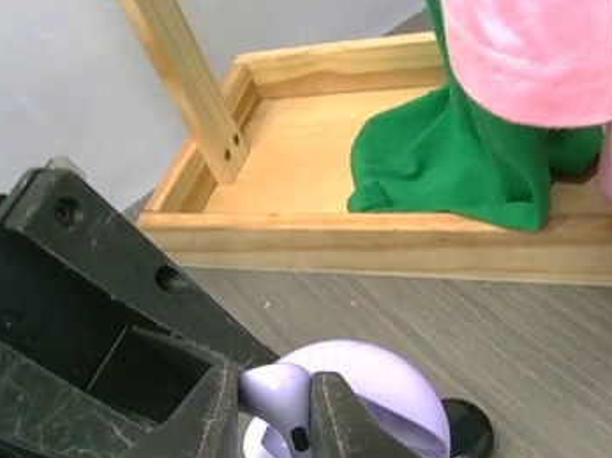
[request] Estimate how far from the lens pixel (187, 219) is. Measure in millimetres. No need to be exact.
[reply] 551 millimetres
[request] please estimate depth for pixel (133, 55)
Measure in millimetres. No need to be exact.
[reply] 677 millimetres
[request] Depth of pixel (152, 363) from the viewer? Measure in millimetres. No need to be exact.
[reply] 213 millimetres
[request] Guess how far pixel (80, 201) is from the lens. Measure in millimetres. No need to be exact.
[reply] 182 millimetres
